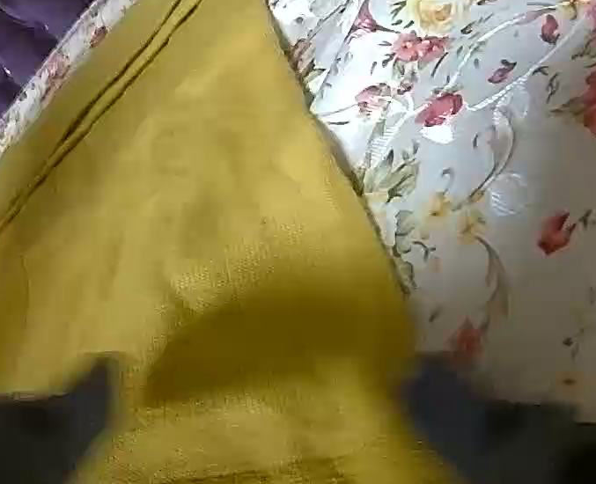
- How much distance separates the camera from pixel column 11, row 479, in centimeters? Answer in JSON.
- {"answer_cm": 6.9}
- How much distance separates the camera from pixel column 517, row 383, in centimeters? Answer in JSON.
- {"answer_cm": 13.6}
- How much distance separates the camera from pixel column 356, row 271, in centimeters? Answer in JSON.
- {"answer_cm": 17.2}
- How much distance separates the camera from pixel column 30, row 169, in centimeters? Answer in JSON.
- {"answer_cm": 45.0}
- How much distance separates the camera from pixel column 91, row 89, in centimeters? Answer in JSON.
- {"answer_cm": 43.5}
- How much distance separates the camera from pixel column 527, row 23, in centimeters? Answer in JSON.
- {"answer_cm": 17.4}
